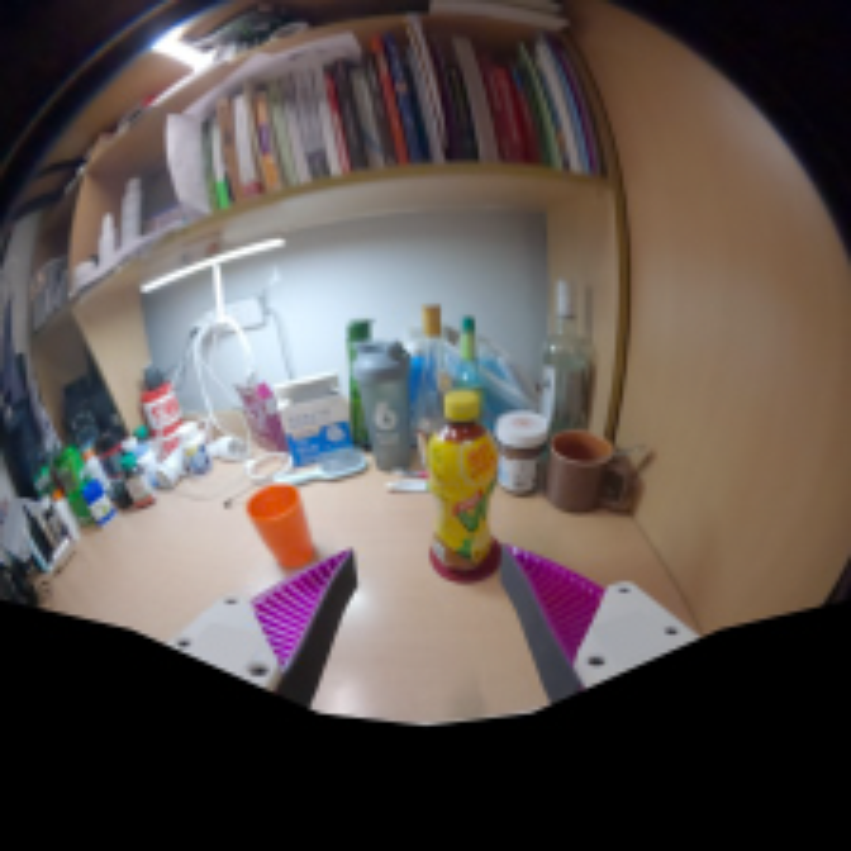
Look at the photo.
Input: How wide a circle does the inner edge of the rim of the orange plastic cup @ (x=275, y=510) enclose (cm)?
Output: 6.7cm
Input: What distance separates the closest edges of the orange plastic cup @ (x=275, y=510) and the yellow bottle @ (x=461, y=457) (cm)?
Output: 14.9cm
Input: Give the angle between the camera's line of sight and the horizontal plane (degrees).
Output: 27°
